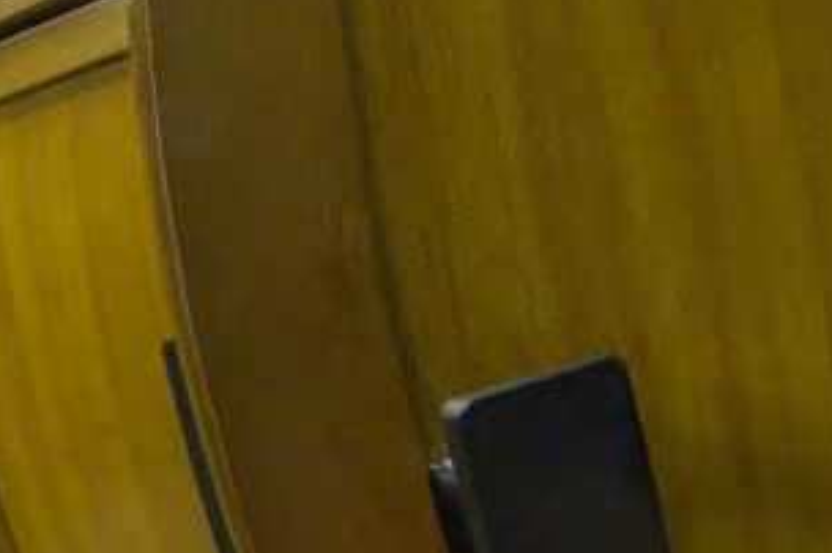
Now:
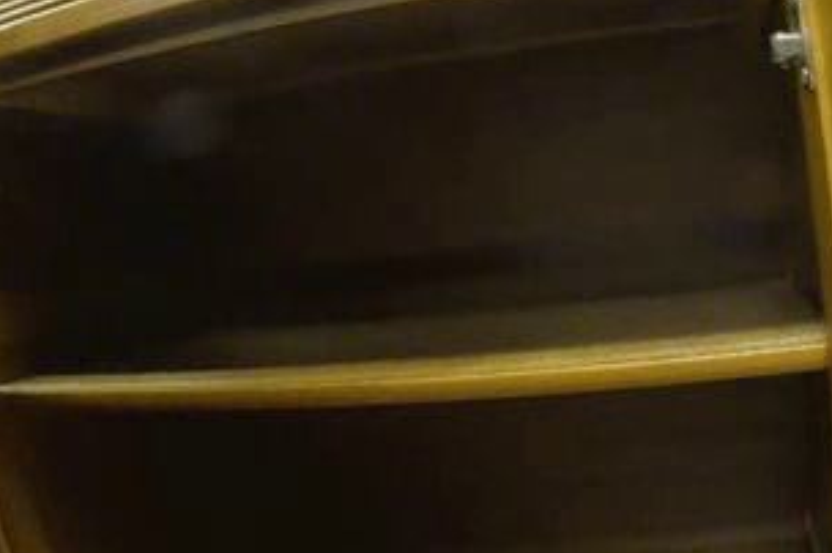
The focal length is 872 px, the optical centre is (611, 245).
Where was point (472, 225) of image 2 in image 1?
hidden
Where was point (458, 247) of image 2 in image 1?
hidden
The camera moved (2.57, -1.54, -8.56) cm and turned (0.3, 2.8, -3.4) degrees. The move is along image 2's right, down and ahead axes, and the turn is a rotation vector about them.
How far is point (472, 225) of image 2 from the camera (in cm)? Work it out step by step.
In image 1: hidden, so can't triangulate
Estimated depth ≈ 73.9 cm
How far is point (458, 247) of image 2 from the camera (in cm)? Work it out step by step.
In image 1: hidden, so can't triangulate
Estimated depth ≈ 74.0 cm
